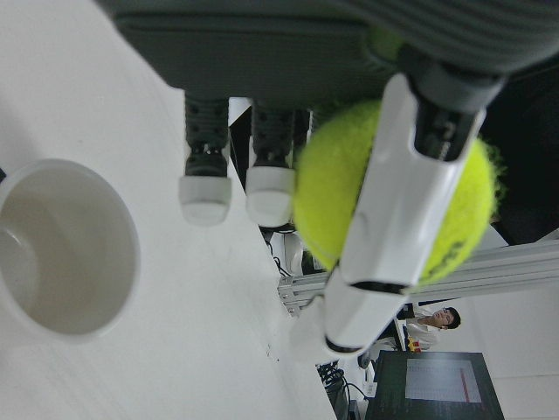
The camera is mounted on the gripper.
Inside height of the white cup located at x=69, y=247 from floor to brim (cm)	8.4
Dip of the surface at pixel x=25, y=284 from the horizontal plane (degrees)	3
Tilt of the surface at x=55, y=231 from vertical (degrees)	2
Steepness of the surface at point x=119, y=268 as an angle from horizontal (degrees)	81
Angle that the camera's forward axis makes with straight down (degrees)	71
